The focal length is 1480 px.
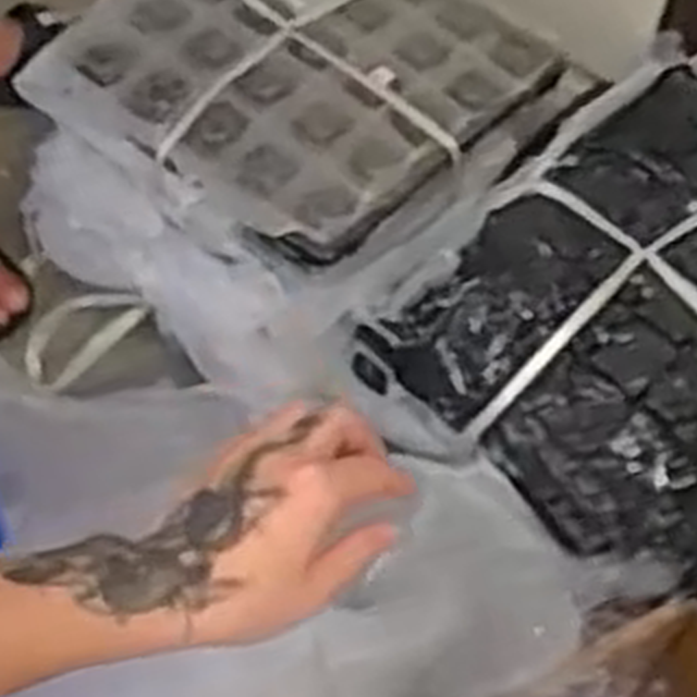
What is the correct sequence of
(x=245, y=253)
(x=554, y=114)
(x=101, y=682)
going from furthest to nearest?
1. (x=554, y=114)
2. (x=245, y=253)
3. (x=101, y=682)

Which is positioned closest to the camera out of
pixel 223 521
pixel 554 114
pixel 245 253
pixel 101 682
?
pixel 223 521

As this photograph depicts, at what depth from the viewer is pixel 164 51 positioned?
1214 mm

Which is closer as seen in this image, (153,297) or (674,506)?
(674,506)

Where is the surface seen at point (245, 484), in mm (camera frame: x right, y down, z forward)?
(-44, 57, 629)

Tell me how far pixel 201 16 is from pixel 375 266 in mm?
282

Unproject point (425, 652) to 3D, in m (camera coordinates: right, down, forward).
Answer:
(0.054, 0.212, 1.067)

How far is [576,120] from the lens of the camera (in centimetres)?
119.8

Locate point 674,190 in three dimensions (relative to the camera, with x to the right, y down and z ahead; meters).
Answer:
(0.242, -0.118, 1.114)

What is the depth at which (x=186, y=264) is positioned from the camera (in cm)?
118.8

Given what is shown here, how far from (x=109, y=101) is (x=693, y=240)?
1.510ft

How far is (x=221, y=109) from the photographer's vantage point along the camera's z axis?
1.163 m

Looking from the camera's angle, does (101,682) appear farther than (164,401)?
No

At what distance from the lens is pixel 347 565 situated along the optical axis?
636 millimetres

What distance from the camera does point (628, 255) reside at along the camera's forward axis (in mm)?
1084

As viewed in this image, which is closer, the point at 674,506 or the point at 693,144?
the point at 674,506

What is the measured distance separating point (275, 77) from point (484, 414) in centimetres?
32.4

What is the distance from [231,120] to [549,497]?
377mm

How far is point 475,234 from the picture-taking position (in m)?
1.116

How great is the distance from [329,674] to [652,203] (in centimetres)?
41.3

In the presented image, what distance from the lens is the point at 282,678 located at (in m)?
1.041

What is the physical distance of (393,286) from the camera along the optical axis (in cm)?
111.8

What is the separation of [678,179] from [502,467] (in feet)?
0.830
